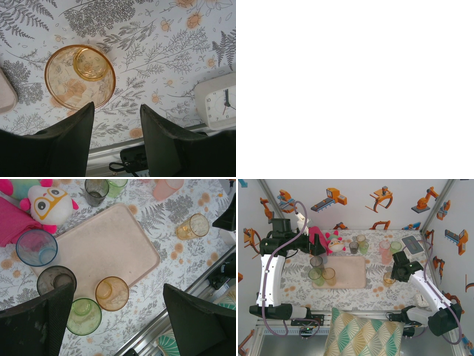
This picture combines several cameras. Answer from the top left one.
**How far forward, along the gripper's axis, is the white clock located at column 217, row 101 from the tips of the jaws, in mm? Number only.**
66

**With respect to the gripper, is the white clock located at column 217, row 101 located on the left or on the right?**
right

